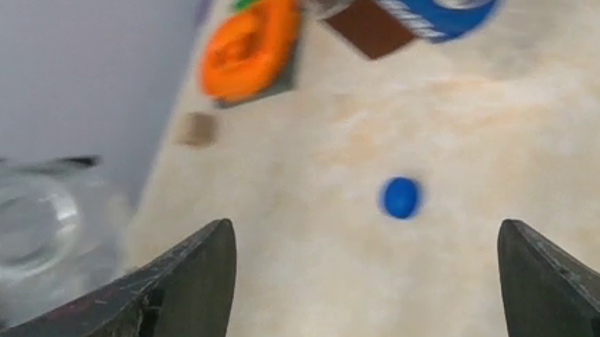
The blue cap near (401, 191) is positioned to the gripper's right.
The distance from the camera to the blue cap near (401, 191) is 17.1 inches.
